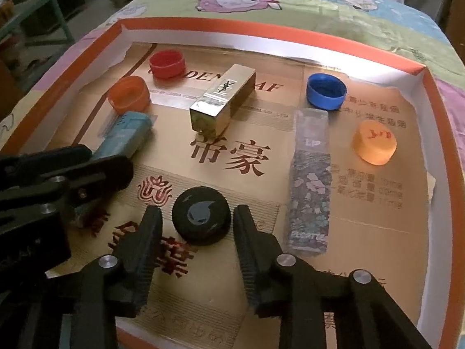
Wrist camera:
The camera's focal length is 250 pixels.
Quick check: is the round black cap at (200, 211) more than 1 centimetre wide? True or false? True
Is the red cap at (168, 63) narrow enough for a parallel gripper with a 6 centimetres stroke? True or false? True
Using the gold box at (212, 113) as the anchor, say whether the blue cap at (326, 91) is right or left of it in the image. right
